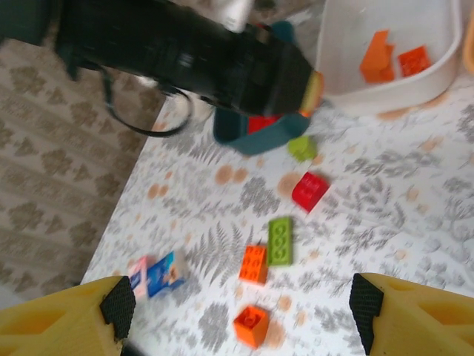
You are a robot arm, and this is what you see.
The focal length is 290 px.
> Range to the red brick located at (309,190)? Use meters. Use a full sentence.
The red brick located at (309,190) has a depth from the camera of 0.378 m.
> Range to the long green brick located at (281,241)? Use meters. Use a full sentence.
The long green brick located at (281,241) has a depth from the camera of 0.386 m.
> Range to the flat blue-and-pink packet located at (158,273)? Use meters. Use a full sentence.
The flat blue-and-pink packet located at (158,273) has a depth from the camera of 0.484 m.
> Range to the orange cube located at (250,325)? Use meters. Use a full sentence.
The orange cube located at (250,325) has a depth from the camera of 0.344 m.
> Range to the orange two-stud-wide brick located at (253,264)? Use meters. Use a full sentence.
The orange two-stud-wide brick located at (253,264) has a depth from the camera of 0.382 m.
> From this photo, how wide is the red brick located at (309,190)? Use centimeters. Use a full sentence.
In reality, the red brick located at (309,190) is 4.8 cm wide.
